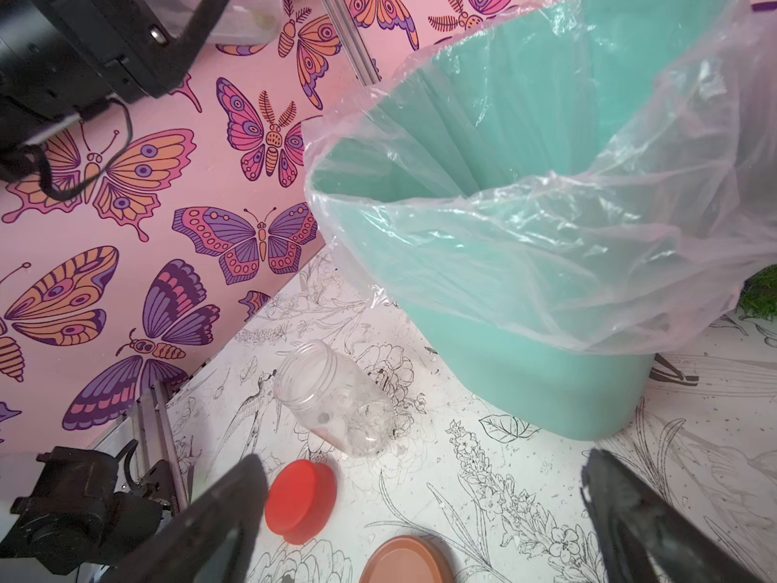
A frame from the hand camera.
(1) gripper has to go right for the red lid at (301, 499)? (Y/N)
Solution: N.
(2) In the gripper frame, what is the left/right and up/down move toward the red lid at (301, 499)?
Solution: Left by 12.7 cm and down by 24.3 cm.
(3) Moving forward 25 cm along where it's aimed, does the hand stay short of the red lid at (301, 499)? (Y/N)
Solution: N.
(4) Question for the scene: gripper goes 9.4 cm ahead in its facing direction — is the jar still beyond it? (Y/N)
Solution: Y.
